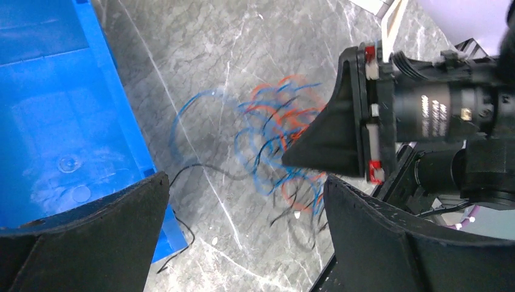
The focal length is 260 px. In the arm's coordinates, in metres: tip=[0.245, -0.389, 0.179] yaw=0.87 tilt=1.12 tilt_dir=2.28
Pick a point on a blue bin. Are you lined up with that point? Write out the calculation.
Blue bin: pixel (76, 156)
Going straight down, the gripper lands at: (205, 190)
Gap right in the image ≈ -0.131 m
Gap up in the image ≈ 0.030 m
Image right, in the arm's axes = (cos(yaw), sin(yaw)) = (cos(0.87), sin(0.87)) = (0.645, 0.764)
Image up, in the arm's axes = (-sin(yaw), cos(yaw)) = (-0.764, 0.645)
Move = gap right · image right + gap up · image up = -0.131 · (0.645, 0.764) + 0.030 · (-0.764, 0.645) = (-0.107, -0.081) m
Goal = tip + move = (0.245, -0.389) + (-0.107, -0.081) = (0.138, -0.470) m
Distance to move = √((-0.107)² + (-0.081)²) = 0.134 m
Lined up (within 0.02 m)? 0.134 ≥ 0.02, so no
